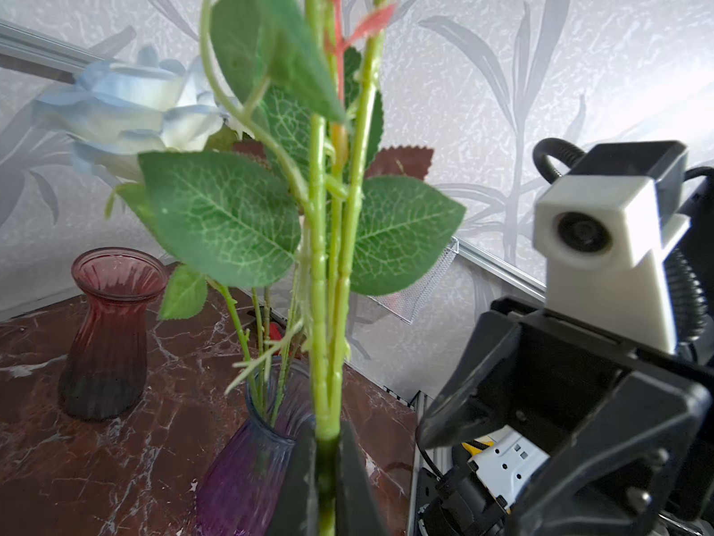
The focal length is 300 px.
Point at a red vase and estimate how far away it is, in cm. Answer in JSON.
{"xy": [119, 276], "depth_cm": 39.6}
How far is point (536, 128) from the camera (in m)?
0.57
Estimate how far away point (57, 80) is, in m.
0.43
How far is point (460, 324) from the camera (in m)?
0.71
